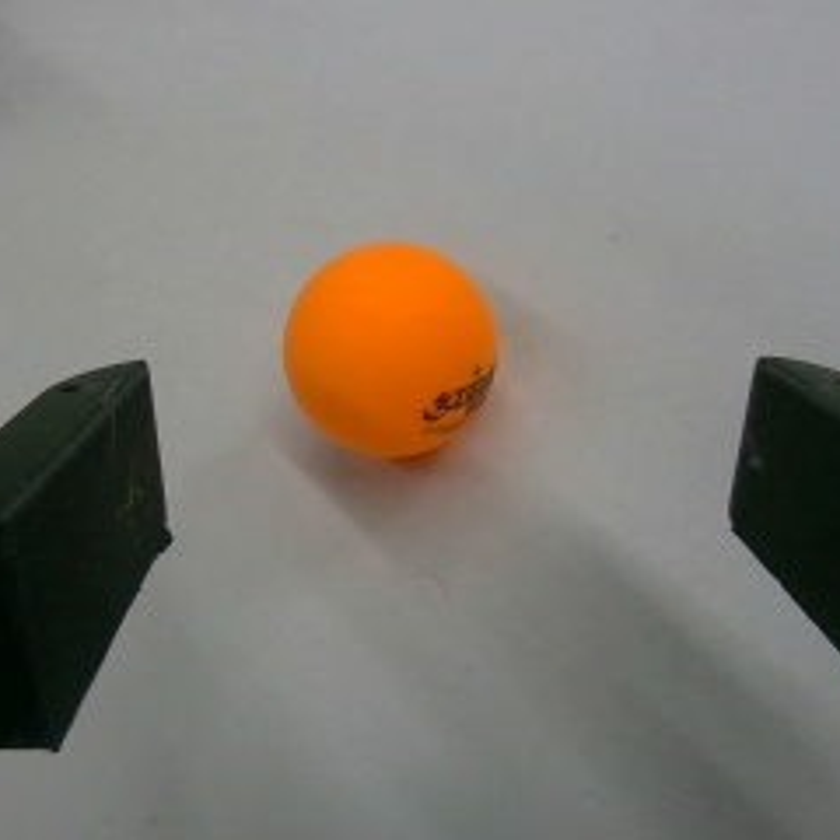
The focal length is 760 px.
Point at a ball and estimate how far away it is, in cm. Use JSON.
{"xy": [390, 351], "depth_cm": 12.5}
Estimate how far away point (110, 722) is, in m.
0.14
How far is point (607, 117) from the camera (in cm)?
18.9
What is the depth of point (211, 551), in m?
0.15
